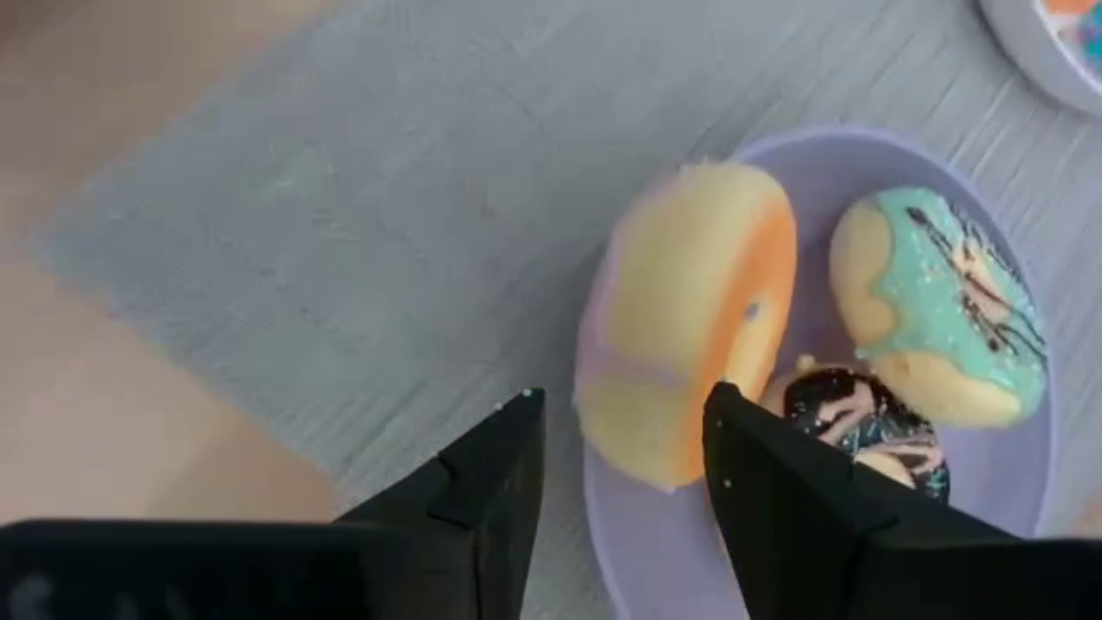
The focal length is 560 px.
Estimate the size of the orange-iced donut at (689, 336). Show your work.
Physical size ≈ 7.7 cm
Edge pixels: (632, 478), (737, 163)
Size in pixels = √((737 − 632)² + (478 − 163)²) = 332 px
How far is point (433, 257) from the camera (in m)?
0.157
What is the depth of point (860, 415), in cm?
16.4
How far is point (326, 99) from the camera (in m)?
0.146
